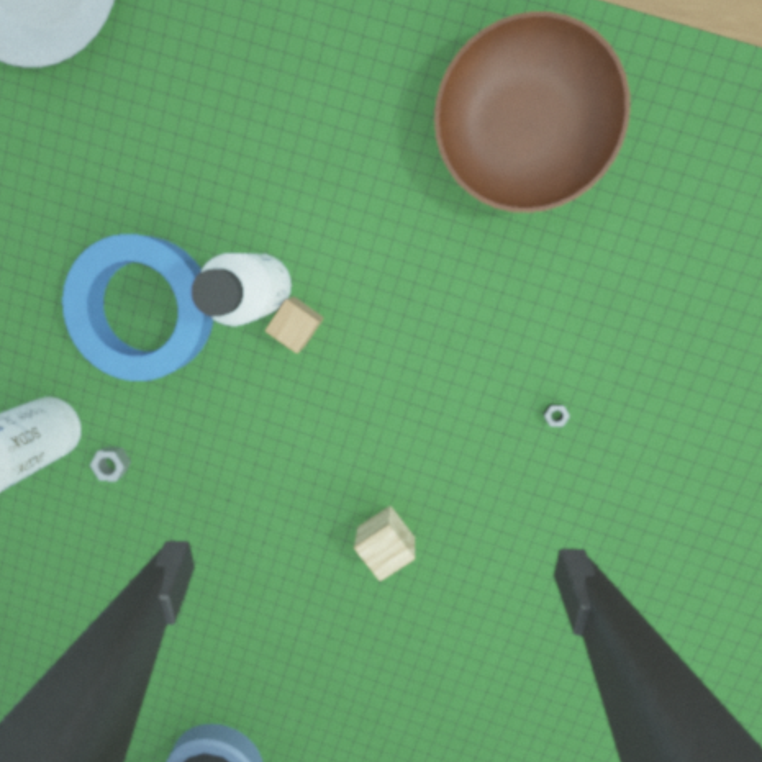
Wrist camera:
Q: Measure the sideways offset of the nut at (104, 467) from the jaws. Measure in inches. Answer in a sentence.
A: My estimate is 9.1 in left.
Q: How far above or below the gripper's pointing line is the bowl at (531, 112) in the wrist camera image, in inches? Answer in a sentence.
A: Move 2.5 in up.
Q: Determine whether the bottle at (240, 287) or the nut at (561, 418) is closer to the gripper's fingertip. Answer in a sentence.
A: Closer one's the bottle.
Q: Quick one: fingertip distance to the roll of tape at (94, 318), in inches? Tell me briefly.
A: Something like 15.5 in.
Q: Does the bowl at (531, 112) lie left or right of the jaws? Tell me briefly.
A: Hmm, right.
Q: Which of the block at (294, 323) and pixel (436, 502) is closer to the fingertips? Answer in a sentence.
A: The block at (294, 323) is the nearer one.
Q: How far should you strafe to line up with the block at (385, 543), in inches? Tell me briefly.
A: 0.5 in right to line up with the block at (385, 543).
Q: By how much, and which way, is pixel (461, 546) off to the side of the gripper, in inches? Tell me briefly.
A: Close to 3.1 in right.
